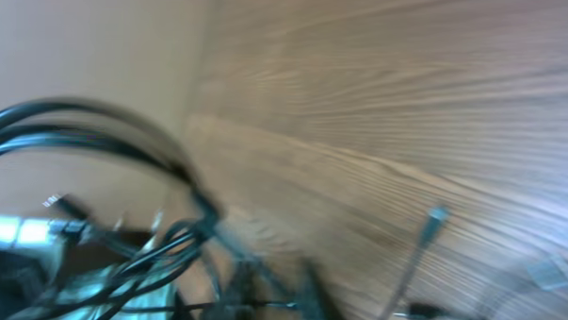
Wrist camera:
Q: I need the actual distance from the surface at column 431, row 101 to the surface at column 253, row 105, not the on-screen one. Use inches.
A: 15.0
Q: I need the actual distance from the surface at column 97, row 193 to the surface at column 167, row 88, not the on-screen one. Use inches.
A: 13.6
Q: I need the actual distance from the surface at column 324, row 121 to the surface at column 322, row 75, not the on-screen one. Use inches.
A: 3.2
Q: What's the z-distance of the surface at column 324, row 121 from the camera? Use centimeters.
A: 48.5
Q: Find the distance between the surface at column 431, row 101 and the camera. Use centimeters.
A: 35.9
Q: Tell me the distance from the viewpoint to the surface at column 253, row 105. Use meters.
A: 0.652
